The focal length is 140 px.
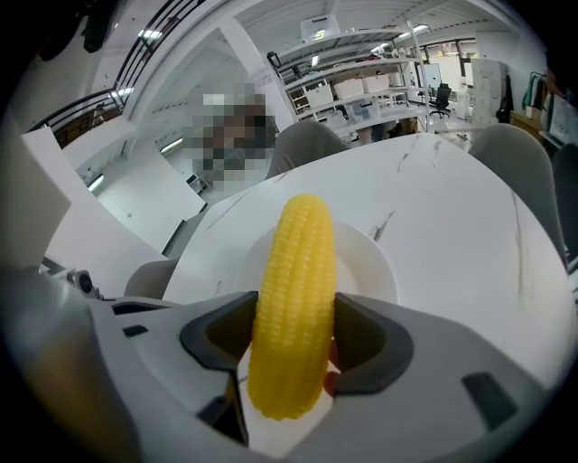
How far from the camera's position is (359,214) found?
0.538ft

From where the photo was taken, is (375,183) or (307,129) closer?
(375,183)

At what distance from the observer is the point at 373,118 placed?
1.481 m

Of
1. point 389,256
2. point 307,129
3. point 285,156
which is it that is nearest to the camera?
point 389,256

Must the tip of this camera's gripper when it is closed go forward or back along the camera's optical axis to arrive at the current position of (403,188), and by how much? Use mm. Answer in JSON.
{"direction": "forward", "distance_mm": 51}

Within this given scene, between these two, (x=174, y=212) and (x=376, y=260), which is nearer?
(x=376, y=260)

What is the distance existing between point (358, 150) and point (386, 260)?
0.263 metres

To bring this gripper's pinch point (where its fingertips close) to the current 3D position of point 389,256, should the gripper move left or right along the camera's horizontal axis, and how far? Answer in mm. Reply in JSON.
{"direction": "right", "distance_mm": 102}

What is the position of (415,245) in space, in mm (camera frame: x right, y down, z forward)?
(123, 16, 110)

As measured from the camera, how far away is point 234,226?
28.0 centimetres

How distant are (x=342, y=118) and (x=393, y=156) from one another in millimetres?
2198

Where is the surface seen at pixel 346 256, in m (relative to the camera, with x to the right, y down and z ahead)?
(0.056, 0.027, 0.136)

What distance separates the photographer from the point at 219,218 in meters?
0.346

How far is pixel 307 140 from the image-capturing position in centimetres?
55.7

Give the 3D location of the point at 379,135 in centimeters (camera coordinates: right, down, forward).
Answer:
(138.4, -150.4, 171.1)

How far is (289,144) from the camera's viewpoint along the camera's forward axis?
1.922ft

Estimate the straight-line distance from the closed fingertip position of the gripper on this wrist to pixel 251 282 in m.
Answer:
0.073

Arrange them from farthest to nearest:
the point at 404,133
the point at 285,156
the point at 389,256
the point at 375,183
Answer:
the point at 404,133 → the point at 285,156 → the point at 375,183 → the point at 389,256

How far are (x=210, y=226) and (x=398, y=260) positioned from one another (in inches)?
15.60

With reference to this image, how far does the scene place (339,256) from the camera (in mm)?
139

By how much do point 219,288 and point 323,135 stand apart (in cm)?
64.1

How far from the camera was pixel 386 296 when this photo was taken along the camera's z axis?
0.319 feet

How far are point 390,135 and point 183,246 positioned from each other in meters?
4.576

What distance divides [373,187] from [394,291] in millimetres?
148

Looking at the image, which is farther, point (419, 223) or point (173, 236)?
point (173, 236)

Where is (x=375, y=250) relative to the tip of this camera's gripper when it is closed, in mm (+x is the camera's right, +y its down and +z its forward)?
(91, -33, 21)

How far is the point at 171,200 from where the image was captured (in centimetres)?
323.9
